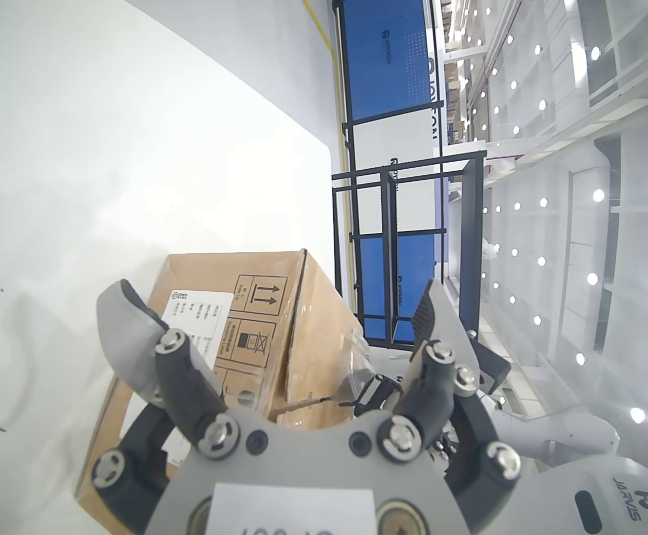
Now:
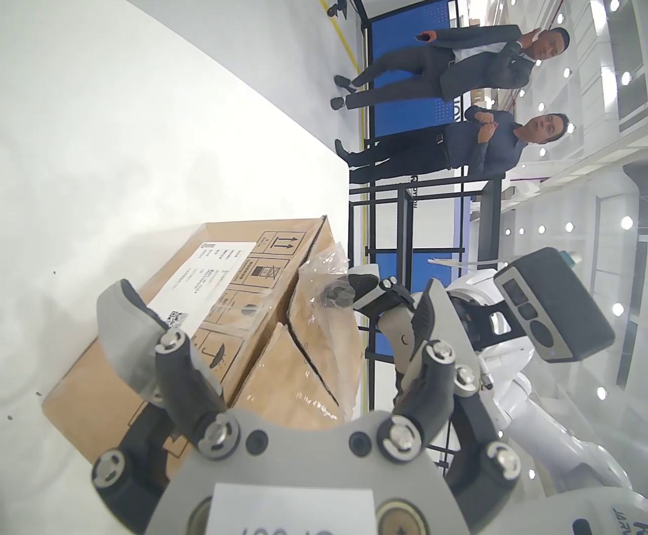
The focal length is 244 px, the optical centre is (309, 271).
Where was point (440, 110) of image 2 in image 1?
[413, 91]
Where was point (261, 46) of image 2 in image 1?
[229, 26]
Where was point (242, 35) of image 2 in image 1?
[207, 15]
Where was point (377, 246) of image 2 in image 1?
[361, 231]
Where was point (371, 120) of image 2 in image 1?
[347, 102]
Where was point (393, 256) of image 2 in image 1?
[378, 240]
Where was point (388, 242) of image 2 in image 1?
[372, 227]
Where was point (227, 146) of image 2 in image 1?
[198, 129]
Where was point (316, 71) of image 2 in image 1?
[288, 52]
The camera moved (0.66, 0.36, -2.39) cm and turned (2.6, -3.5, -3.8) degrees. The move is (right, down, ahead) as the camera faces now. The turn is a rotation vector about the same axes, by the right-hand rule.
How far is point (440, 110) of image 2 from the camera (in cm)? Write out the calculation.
Same point in image 1: (413, 91)
Lens distortion: too large to triangulate
Depth ≈ 266.8 cm
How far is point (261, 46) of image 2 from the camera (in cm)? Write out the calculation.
Same point in image 1: (229, 26)
Lens distortion: too large to triangulate
Depth ≈ 133.0 cm
